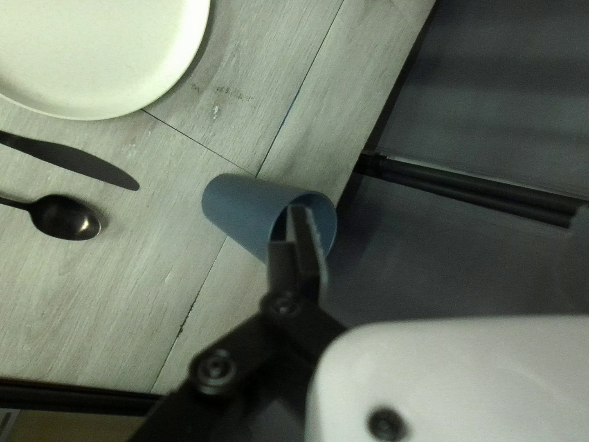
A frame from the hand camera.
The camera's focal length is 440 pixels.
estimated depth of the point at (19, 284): 16 in
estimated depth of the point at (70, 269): 17 in
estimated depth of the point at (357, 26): 24 in
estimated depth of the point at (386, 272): 26 in
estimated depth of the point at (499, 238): 24 in
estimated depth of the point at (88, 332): 19 in
